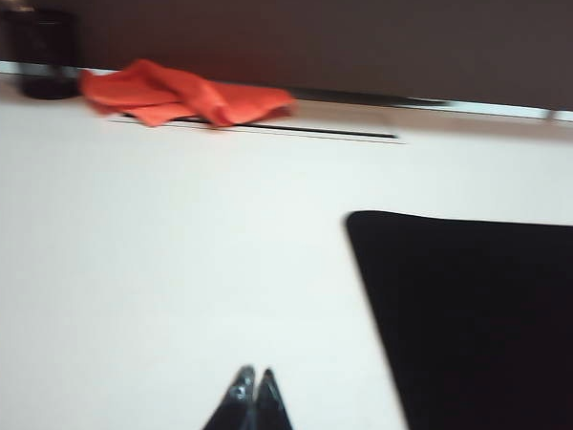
more distant: the spot at pixel (x=50, y=182) or the spot at pixel (x=431, y=5)	spot at pixel (x=431, y=5)
more distant: the spot at pixel (x=571, y=309) or the spot at pixel (x=119, y=60)	spot at pixel (x=119, y=60)
more distant: the spot at pixel (x=236, y=57) or the spot at pixel (x=250, y=274)	spot at pixel (x=236, y=57)
3D dist the spot at pixel (x=250, y=274) to the spot at pixel (x=50, y=182) (inches)	9.0
